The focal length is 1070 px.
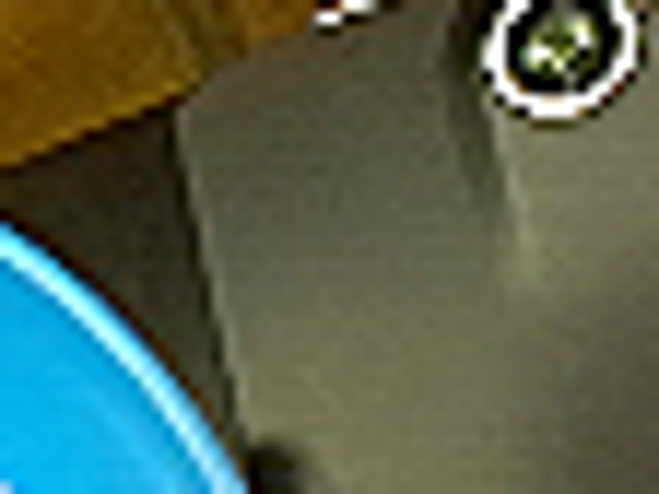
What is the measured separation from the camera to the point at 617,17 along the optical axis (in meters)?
0.439

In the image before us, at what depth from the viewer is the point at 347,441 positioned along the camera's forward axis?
455 mm

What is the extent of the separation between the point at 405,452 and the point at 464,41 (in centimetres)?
17.3

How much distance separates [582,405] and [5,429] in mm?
305

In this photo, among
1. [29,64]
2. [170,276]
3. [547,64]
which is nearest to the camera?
[547,64]

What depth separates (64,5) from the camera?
0.832m

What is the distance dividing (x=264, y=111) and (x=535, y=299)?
0.145 metres

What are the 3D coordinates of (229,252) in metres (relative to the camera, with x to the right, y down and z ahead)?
(-0.046, 0.003, 0.485)

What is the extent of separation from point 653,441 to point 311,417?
0.434 ft

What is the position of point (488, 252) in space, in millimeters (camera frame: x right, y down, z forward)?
(62, 3, 451)

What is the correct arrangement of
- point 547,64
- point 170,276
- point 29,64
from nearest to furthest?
point 547,64, point 170,276, point 29,64

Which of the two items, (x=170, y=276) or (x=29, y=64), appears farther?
(x=29, y=64)

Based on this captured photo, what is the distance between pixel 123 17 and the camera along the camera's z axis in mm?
817

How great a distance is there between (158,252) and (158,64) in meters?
0.308

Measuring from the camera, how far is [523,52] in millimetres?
448

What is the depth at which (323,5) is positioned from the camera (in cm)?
77.2

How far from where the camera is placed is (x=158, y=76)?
806 mm

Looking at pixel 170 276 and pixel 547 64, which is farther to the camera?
pixel 170 276

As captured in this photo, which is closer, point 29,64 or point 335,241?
point 335,241

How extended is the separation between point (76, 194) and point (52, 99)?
29.3 centimetres

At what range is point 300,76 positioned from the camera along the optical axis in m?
0.488

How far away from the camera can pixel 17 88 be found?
842 millimetres

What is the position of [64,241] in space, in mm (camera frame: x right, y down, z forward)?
(-142, -4, 557)
